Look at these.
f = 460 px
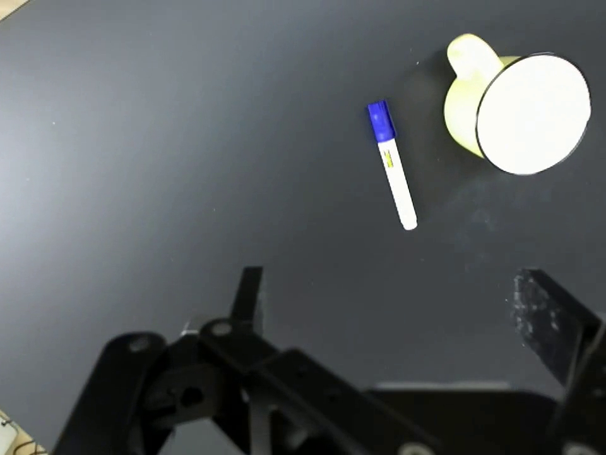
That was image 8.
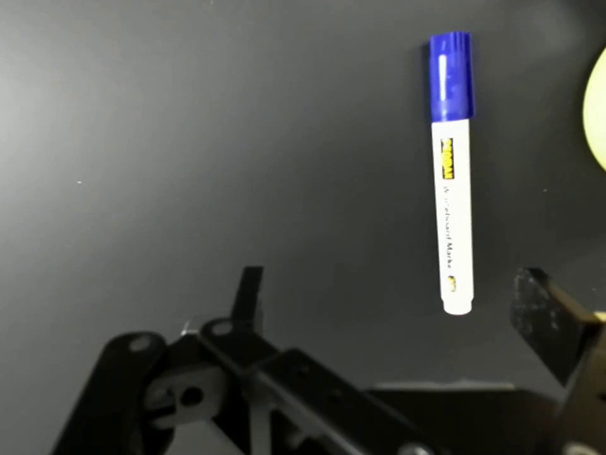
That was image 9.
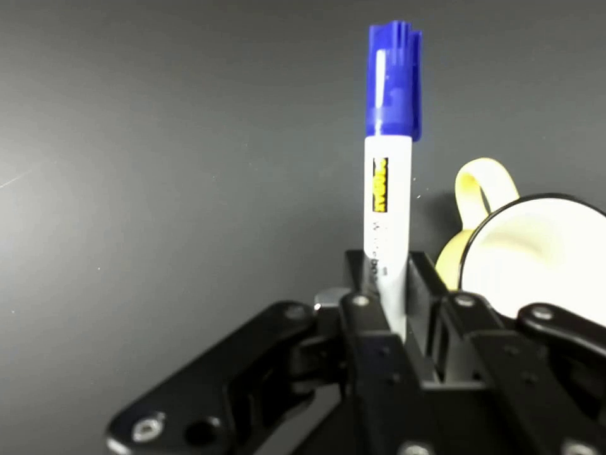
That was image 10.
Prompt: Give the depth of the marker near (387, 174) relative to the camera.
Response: I'd say 154 millimeters.

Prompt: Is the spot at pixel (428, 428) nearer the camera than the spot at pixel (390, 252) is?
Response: Yes.

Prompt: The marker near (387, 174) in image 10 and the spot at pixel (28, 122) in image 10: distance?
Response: approx 316 millimeters

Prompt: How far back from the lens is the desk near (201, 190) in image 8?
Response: 452 millimeters or so.

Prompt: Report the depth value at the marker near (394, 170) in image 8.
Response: I'd estimate 447 millimeters.

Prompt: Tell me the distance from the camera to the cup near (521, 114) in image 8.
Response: About 360 millimeters from the camera.

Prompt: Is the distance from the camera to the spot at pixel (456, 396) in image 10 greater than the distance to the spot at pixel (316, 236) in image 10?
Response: No.

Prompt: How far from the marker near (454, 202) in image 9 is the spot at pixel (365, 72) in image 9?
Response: Around 72 millimeters, point to point.

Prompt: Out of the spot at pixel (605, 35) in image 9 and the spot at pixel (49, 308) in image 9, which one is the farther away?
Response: My answer is the spot at pixel (49, 308) in image 9.

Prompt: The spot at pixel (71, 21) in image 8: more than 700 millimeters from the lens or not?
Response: No.

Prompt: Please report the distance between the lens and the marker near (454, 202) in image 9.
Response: It's about 212 millimeters away.

